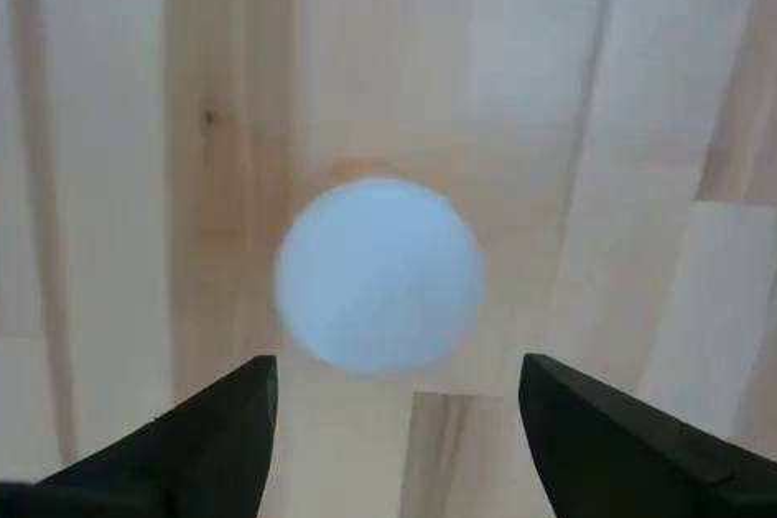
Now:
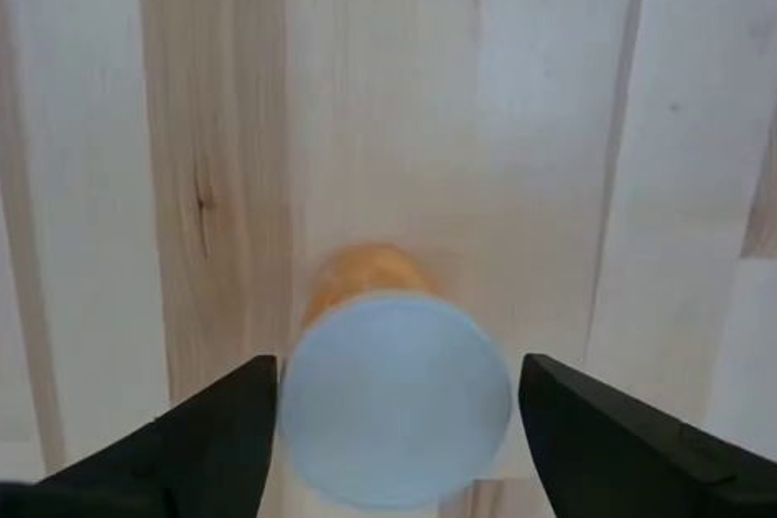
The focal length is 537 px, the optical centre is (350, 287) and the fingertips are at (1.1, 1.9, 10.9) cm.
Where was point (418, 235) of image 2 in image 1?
[405, 158]
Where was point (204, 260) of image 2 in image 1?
[209, 171]
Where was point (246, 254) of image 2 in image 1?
[248, 168]
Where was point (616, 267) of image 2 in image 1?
[584, 200]
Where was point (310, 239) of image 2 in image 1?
[308, 155]
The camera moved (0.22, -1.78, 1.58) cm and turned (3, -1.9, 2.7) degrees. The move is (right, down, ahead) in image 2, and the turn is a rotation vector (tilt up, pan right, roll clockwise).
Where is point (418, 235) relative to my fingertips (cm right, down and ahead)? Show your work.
In image 1: (405, 158)
Lens distortion: small
Corrected for the turn = (405, 158) rotated by (-3, 1.9, -2.7) degrees = (417, 184)
Disparity in y = 184 − 235 = -51 px
Pixels from centre = 184 − 287 = -103 px
Depth = (focal length × move down − pixels from centre × move ahead) / disparity = (537 × (-1.78) − (-103) × 1.58) / (-51) = (-955.86 − (-162.74)) / (-51) = -793.12 / (-51) = 15.6 cm
Right of the camera = (x − centre x) × depth / focal length = (418 − 350) × 15.6 / 537 = 2.0 cm
Down from the camera = (y − centre y) × depth / focal length = (235 − 287) × 15.6 / 537 = -1.5 cm
From the fingertips = (right, down, depth) − fingertips = (2.0, -1.5, 15.6) − (1.1, 1.9, 10.9) = (0.9, -3.4, 4.7) cm
Between the fingers? no
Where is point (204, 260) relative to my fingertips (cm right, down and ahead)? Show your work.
In image 1: (209, 171)
Lens distortion: small
Corrected for the turn = (209, 171) rotated by (-3, 1.9, -2.7) degrees = (225, 207)
Disparity in y = 207 − 260 = -53 px
Pixels from centre = 207 − 287 = -80 px
Depth = (focal length × move down − pixels from centre × move ahead) / disparity = (537 × (-1.78) − (-80) × 1.58) / (-53) = (-955.86 − (-126.4)) / (-53) = -829.46 / (-53) = 15.7 cm
Right of the camera = (x − centre x) × depth / focal length = (204 − 350) × 15.7 / 537 = -4.3 cm
Down from the camera = (y − centre y) × depth / focal length = (260 − 287) × 15.7 / 537 = -0.8 cm
From the fingertips = (right, down, depth) − fingertips = (-4.3, -0.8, 15.7) − (1.1, 1.9, 10.9) = (-5.4, -2.7, 4.8) cm
Between the fingers? no
